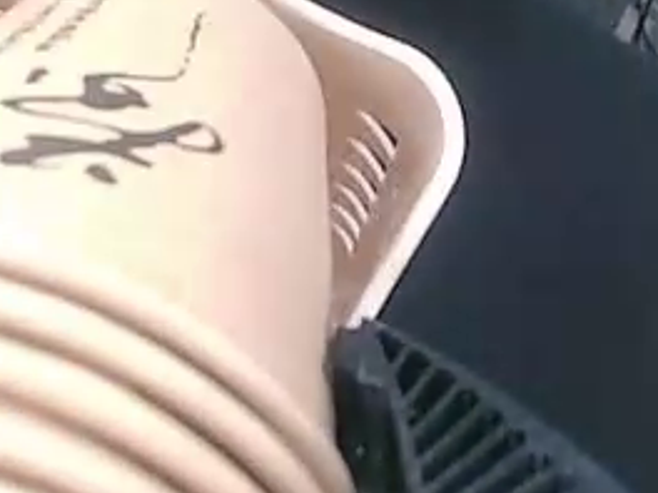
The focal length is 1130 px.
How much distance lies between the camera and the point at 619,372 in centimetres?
36.0

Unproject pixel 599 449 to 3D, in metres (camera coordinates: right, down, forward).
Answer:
(0.084, 0.063, 0.352)

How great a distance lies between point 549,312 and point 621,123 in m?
0.076

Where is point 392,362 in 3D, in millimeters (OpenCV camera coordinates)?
(7, 13, 129)

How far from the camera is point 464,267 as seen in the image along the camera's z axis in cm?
35.9

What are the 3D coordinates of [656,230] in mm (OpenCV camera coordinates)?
(111, -5, 378)

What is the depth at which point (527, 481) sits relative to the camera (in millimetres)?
104

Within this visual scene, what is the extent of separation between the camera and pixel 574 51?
392 millimetres

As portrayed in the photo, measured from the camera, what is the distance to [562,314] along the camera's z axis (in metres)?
0.362

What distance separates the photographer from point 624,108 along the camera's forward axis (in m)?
0.390

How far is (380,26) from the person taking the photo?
14.95 inches

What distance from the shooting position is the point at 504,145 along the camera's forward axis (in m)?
0.376

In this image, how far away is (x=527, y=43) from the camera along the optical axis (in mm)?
389
